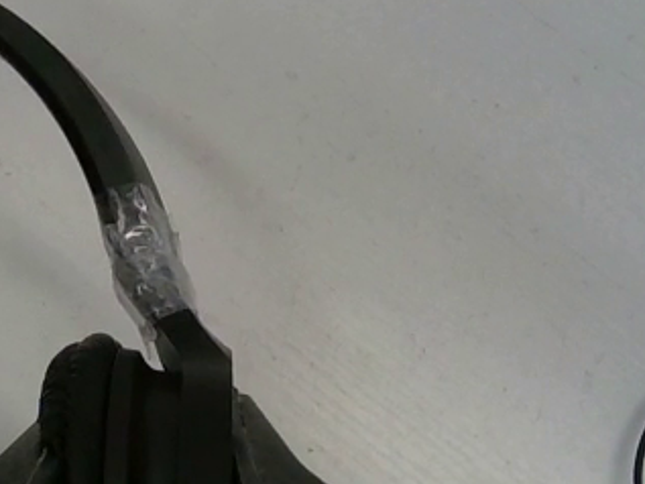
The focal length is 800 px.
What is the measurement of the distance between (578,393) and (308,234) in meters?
0.111

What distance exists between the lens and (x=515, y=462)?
283 mm

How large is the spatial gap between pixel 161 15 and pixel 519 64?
5.57 inches

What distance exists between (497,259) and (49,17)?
20.1 centimetres

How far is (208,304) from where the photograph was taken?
29.2 cm

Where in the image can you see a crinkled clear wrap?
(137, 255)

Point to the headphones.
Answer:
(55, 102)

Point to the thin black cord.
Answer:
[637,472]

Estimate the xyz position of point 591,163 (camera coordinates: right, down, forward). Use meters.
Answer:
(0.098, -0.028, 0.319)

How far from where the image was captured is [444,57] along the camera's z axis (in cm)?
32.9

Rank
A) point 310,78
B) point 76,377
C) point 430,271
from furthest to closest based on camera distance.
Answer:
point 310,78
point 430,271
point 76,377

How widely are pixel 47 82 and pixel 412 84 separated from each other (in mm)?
201

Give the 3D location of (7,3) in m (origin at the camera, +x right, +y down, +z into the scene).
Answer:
(-0.130, -0.100, 0.324)

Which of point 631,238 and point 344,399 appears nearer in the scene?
point 344,399

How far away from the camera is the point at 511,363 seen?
0.964 ft

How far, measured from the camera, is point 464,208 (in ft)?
1.018

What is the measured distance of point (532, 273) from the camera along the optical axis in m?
0.304

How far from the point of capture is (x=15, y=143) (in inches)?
12.04

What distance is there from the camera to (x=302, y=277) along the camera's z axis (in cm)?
29.8

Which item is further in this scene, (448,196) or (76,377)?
(448,196)
